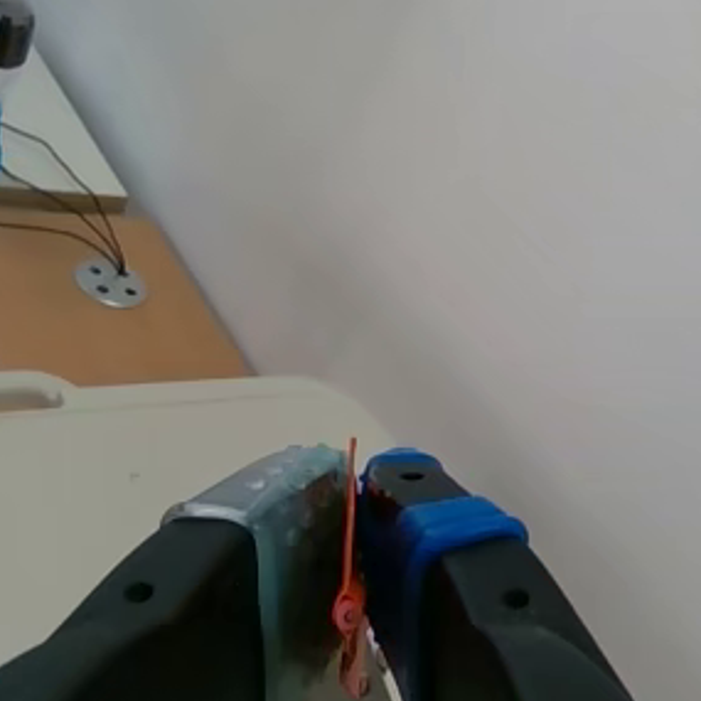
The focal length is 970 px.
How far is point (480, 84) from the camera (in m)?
0.76
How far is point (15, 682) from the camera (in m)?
0.07
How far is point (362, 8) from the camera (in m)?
0.83
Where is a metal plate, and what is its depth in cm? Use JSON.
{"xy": [109, 284], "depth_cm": 98.8}
